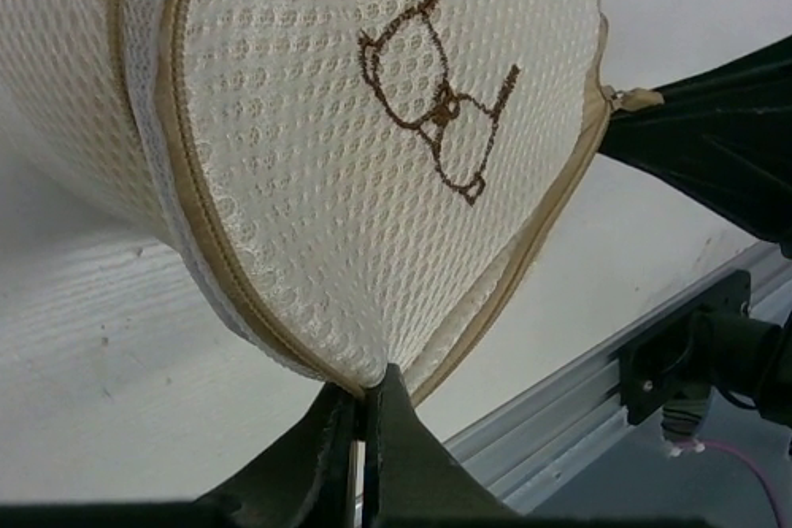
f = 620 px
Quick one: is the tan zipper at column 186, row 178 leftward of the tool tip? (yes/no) Yes.
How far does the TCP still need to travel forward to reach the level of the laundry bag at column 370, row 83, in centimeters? 3
